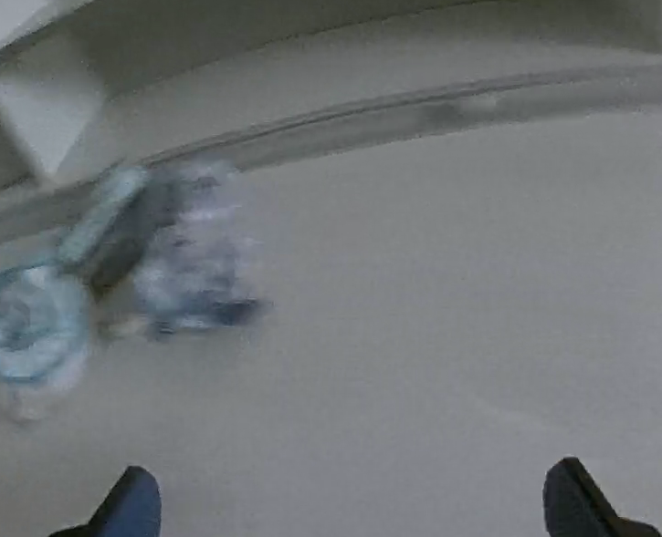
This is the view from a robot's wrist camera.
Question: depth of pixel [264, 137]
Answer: Approx. 35.1 centimeters

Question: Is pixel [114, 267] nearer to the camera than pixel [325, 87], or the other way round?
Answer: Pixel [114, 267]

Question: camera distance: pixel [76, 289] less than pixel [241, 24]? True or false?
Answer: True

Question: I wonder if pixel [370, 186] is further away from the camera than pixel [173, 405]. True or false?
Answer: True

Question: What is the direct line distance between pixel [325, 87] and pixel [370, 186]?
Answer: Approx. 12.5 centimeters

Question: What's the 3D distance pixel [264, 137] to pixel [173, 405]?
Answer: Approx. 18.9 centimeters

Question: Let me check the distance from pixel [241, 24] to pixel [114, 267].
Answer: Approx. 29.1 centimeters

